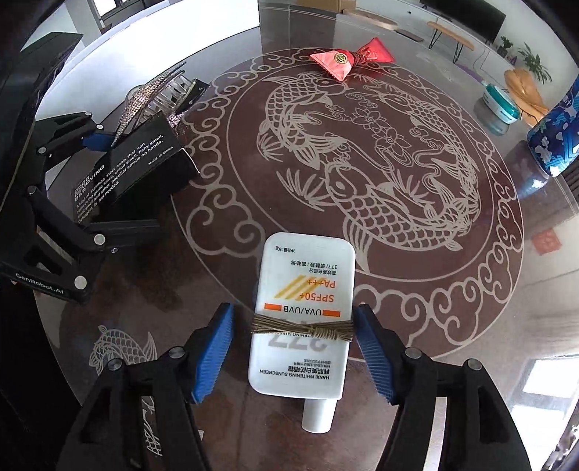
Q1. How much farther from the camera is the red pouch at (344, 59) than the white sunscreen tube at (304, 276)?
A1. 7 cm

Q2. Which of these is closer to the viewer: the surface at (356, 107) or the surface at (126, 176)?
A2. The surface at (126, 176)

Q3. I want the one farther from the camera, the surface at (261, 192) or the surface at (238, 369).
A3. The surface at (261, 192)

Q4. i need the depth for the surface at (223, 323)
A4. 10 cm

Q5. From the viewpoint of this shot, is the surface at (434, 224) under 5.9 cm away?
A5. No

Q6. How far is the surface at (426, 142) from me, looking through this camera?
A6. 17 cm

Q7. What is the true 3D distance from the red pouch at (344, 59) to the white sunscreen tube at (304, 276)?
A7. 23 cm

